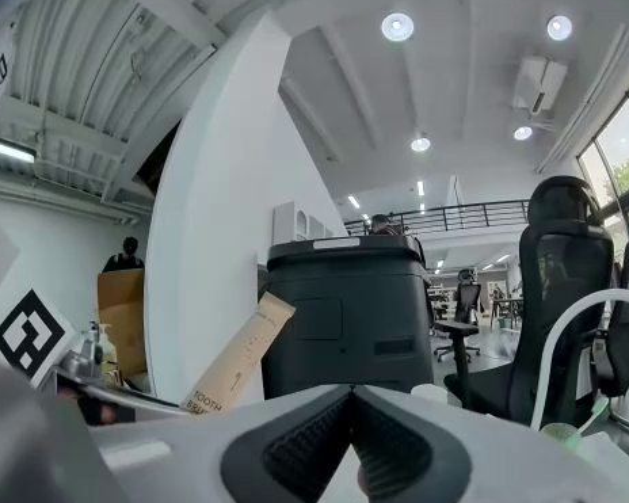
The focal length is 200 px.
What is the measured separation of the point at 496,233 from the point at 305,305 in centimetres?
600.6

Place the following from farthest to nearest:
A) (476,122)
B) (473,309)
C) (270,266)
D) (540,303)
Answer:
1. (476,122)
2. (473,309)
3. (270,266)
4. (540,303)

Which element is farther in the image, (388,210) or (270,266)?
(388,210)

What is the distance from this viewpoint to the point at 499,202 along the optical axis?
4.384m

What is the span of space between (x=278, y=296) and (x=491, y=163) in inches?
273.92

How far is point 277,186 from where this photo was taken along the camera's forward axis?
7.778 feet

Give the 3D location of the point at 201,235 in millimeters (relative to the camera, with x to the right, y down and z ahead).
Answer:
(-267, -43, 478)

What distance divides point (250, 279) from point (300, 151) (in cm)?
282.5

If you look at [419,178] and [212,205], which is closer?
[212,205]

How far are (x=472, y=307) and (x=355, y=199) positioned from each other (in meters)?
5.132

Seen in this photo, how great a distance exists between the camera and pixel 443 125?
4436 mm

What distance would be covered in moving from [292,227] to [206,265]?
159.5 cm

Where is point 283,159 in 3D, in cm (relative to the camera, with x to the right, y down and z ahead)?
(-39.9, -115.0, 256.4)

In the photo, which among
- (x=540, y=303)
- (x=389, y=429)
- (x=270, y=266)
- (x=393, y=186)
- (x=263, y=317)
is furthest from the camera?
(x=393, y=186)

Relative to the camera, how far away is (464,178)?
495.7cm

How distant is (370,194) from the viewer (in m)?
6.263

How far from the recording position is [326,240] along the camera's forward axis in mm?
573

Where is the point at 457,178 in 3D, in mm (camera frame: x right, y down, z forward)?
(4025, -2309, 5046)

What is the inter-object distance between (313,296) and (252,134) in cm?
57.4

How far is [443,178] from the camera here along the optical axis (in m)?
5.188

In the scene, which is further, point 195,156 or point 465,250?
point 465,250

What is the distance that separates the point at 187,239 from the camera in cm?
44.5

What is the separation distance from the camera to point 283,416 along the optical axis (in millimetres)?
61
